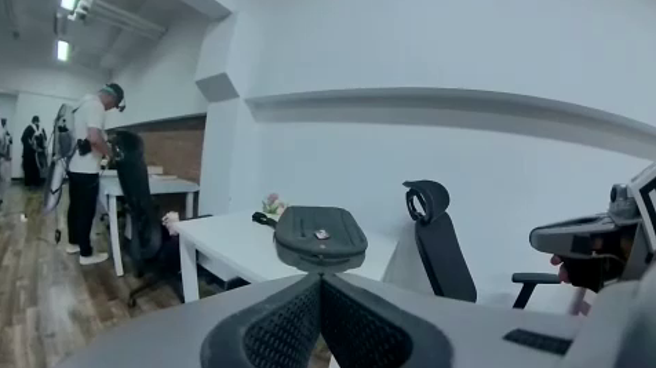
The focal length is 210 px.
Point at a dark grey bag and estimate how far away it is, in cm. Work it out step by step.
Pixel: (314, 239)
Edge pixels: (274, 239), (365, 239)
Size in the image = 365 - 274 = 91 px
Actual size ≈ 30.6 cm
Distance = focal length · actual size / size in the image = 210 · 30.6 / 91 = 70.6 cm
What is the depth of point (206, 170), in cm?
150.1
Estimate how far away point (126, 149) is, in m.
0.896
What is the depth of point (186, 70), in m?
1.872
